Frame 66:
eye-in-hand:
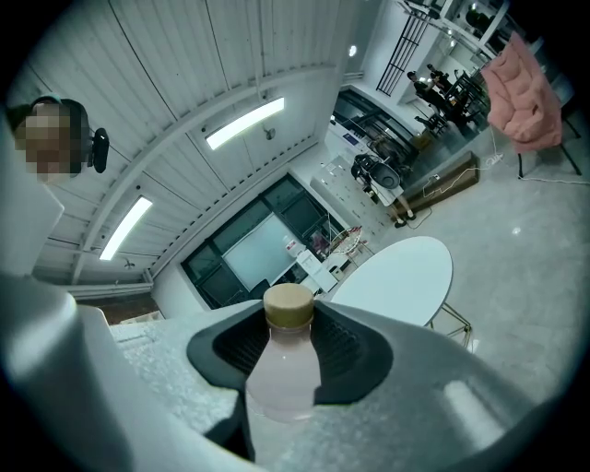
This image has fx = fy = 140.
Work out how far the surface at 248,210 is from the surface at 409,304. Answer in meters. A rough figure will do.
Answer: ~3.5 m
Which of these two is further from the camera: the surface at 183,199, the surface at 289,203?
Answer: My answer is the surface at 289,203.
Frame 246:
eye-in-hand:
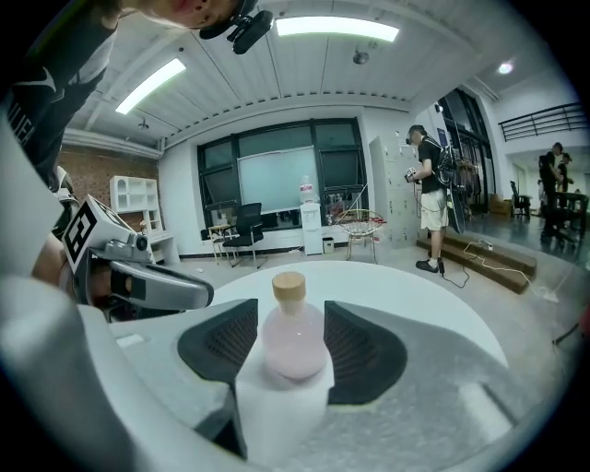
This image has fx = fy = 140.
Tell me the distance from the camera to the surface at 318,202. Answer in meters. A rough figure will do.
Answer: It's about 2.3 m away.
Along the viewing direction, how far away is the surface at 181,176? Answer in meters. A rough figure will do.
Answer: It's about 2.6 m away.
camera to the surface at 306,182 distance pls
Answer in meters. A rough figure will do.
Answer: It's roughly 2.2 m from the lens.
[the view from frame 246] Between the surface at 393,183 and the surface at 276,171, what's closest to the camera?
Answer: The surface at 393,183 is closest.
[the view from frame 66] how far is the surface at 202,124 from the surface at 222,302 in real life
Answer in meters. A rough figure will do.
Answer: Best guess: 3.5 m.
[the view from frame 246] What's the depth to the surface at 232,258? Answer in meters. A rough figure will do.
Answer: The camera is 2.6 m from the surface at 232,258.
